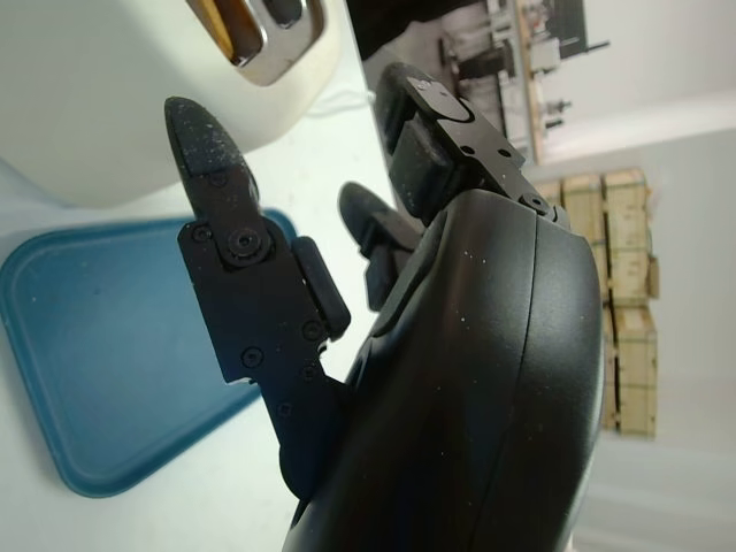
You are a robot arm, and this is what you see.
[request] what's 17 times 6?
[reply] 17 times 6 is 102.
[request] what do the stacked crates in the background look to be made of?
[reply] Wood
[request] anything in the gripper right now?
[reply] No, it's empty
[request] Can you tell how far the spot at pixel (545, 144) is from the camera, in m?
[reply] 3.01 meters
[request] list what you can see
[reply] Black robot hand, blue tray, white toaster, white table, stacked crates, cluttered bench
